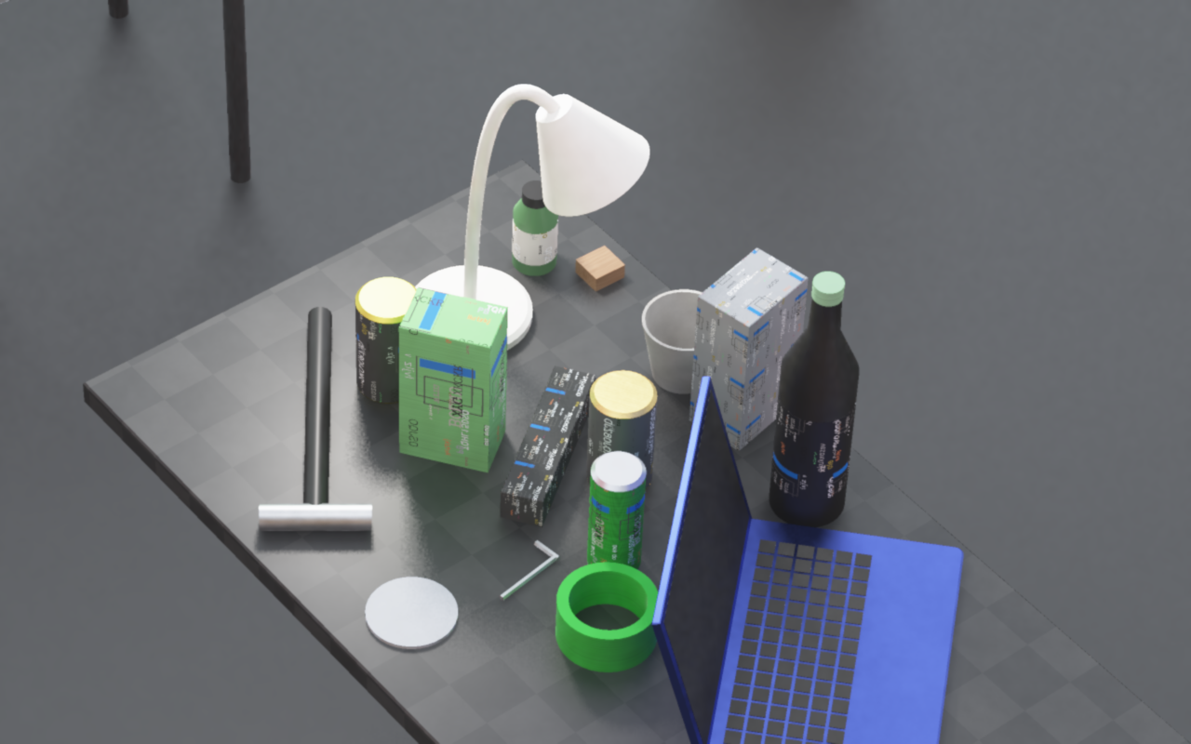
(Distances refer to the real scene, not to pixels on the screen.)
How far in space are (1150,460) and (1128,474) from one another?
3.9 cm

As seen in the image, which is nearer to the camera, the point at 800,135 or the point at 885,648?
the point at 885,648

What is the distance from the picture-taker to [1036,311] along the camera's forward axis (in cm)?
517.6

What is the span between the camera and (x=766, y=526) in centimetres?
395.5

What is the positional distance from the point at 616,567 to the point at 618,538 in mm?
29

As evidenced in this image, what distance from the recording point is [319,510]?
3.932 meters

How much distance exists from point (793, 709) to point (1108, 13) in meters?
2.061

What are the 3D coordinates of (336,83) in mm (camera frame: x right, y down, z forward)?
(-352, -393, 5448)

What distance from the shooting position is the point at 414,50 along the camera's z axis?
550.1cm

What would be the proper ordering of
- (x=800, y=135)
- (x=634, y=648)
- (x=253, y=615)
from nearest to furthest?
(x=634, y=648), (x=253, y=615), (x=800, y=135)

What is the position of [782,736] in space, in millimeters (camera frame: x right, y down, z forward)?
(175, 342, 3766)

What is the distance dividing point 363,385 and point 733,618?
47.5 cm

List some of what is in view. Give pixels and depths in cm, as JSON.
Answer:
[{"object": "laptop", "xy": [796, 617], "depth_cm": 387.0}, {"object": "bottle", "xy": [534, 232], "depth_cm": 417.0}]

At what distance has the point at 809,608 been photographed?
12.726 feet

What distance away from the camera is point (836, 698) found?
3801 mm

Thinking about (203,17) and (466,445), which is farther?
(203,17)

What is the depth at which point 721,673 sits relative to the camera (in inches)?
150.14

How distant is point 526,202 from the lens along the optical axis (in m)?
4.156
